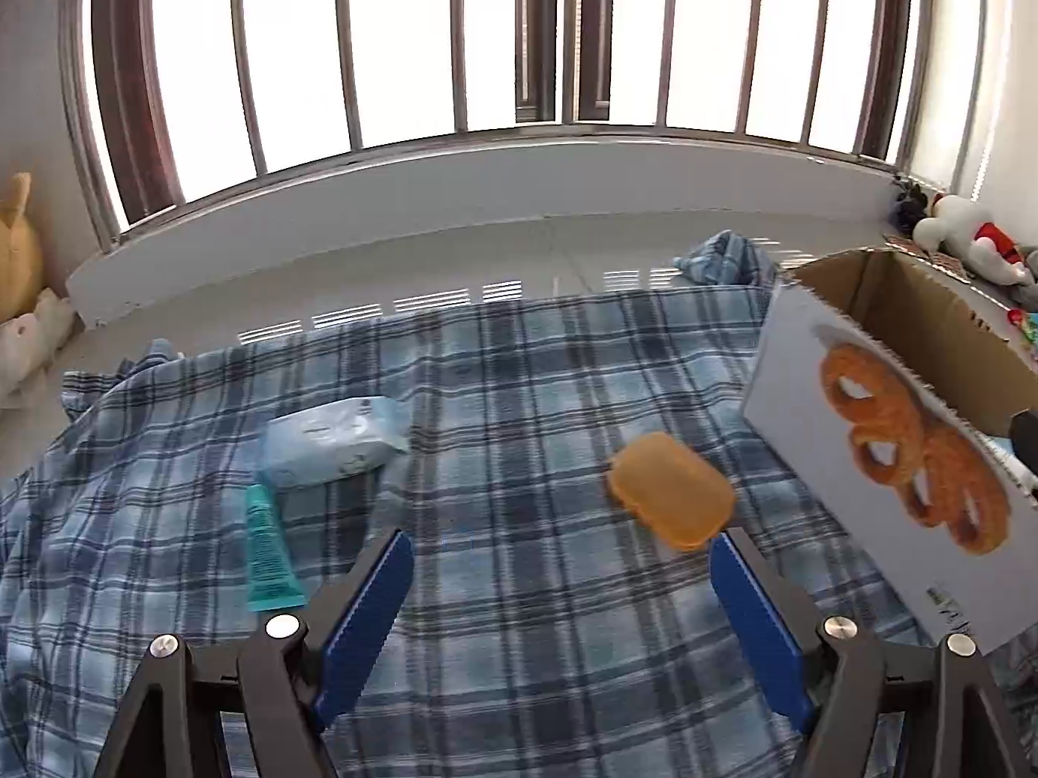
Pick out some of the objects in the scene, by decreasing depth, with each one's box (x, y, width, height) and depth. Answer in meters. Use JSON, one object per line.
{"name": "gray cloth", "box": [673, 230, 103, 56], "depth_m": 0.353}
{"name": "white plastic bag", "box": [259, 397, 152, 93], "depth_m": 0.221}
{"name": "orange plastic soap box", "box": [608, 431, 128, 120], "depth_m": 0.202}
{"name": "teal tube", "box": [245, 484, 63, 128], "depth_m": 0.174}

